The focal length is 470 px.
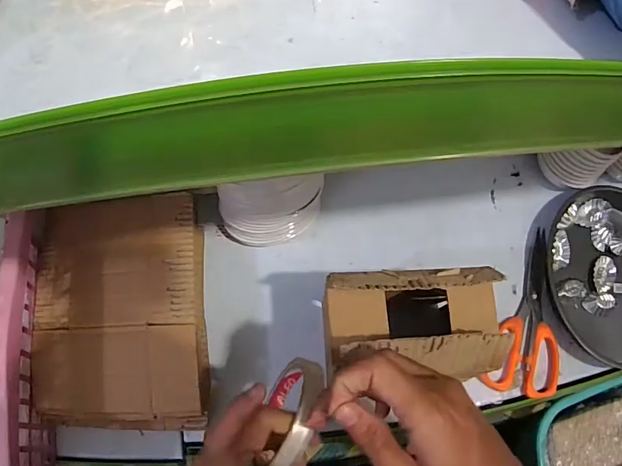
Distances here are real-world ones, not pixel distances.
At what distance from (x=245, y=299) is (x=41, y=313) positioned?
203mm

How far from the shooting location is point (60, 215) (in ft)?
1.376

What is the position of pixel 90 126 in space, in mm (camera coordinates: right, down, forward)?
(-62, -30, 121)

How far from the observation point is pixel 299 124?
0.129 m

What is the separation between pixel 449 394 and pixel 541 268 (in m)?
0.301

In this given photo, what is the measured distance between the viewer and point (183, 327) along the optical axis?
383 mm

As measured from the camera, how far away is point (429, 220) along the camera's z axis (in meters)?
0.502

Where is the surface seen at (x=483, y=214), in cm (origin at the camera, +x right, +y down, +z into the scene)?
(19.4, -2.0, 50.5)

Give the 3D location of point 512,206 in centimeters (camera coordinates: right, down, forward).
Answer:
(23.4, -2.9, 51.2)

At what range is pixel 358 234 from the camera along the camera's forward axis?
494 mm

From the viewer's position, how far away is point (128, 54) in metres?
0.130

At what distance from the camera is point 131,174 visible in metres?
0.135

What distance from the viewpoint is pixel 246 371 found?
43.6 centimetres

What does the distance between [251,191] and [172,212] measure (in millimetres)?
77

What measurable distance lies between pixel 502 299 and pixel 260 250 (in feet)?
0.859

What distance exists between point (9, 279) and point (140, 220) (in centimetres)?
13.7

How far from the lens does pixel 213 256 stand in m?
0.487

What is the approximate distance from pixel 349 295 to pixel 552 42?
0.237m
